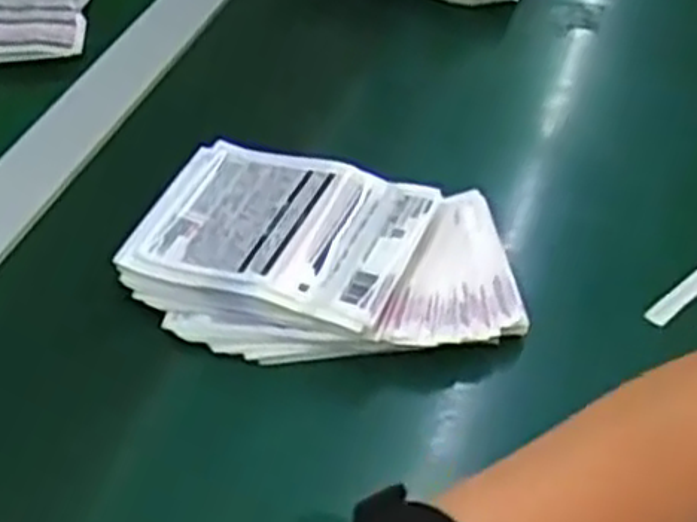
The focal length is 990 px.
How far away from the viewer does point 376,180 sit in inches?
21.53

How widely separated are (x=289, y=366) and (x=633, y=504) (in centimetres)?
19.7

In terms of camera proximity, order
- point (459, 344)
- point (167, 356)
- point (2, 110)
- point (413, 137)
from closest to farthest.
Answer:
point (459, 344)
point (167, 356)
point (2, 110)
point (413, 137)

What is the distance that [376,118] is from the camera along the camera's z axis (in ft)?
3.17

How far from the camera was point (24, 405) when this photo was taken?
0.59 m

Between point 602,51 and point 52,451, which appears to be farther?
point 602,51

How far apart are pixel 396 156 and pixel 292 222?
1.661ft

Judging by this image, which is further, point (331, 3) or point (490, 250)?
point (331, 3)

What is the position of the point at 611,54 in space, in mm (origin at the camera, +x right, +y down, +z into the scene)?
(217, -172, 825)

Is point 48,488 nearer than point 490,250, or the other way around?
point 490,250

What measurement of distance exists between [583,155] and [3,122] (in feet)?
1.74

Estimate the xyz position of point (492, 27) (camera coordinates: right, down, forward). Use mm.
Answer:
(115, -188, 796)

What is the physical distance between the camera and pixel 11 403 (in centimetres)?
59.1

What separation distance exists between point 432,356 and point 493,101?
44.1 centimetres

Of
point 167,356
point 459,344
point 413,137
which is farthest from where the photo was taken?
point 413,137

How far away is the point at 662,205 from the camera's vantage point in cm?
97.8

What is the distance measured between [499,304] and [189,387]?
7.59 inches

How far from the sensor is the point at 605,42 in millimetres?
814

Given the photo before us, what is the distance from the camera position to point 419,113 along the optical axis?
0.94m

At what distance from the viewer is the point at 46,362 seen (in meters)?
0.58

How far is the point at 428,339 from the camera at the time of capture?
0.50m

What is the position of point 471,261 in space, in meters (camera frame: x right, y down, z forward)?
(0.065, 0.000, 0.530)

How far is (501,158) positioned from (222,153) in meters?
0.47
